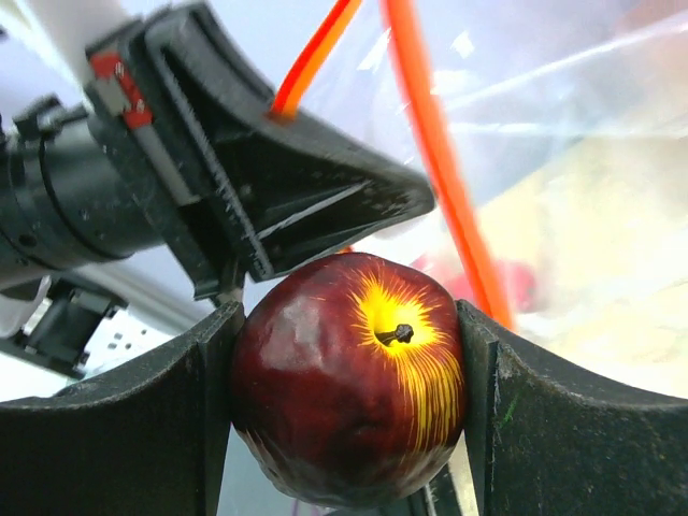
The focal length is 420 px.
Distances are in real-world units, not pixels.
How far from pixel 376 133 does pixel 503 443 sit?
19.38 inches

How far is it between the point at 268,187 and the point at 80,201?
6.6 cm

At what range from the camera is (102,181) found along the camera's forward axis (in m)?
0.144

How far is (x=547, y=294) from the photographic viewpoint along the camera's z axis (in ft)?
1.472

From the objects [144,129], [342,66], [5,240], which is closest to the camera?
[144,129]

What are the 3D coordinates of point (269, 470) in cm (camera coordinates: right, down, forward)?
(-2.2, 5.4, 11.0)

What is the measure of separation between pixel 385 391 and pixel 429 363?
0.051 ft

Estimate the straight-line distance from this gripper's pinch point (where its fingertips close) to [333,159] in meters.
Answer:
0.058

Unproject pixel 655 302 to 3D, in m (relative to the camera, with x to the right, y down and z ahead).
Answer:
(0.272, 0.035, 0.373)

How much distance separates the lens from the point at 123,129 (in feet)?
0.403

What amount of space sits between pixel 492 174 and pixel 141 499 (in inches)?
23.60

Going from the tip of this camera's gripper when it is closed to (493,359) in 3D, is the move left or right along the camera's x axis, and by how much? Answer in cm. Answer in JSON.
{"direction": "right", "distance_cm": 3.6}

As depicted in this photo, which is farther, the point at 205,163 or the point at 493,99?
the point at 493,99

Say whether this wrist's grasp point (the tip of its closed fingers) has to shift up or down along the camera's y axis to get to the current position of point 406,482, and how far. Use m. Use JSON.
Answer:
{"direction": "down", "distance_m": 0.039}

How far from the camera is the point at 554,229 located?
1.601 feet

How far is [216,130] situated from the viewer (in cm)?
14.3

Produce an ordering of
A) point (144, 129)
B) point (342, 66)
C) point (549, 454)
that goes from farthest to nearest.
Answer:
point (342, 66) → point (144, 129) → point (549, 454)

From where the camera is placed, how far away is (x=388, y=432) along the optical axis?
0.098m

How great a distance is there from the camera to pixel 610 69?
0.520 metres

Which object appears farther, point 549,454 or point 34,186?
point 34,186

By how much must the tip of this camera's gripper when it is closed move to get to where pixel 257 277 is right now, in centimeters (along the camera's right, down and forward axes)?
(-3.8, -1.0, 2.8)

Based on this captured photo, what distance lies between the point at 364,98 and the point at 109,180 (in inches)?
16.47

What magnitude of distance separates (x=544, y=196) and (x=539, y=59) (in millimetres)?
164

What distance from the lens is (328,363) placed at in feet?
0.330

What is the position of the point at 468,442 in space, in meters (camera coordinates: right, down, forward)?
(0.035, 0.053, 0.125)

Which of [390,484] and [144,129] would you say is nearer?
[390,484]

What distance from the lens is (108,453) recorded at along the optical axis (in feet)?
0.208
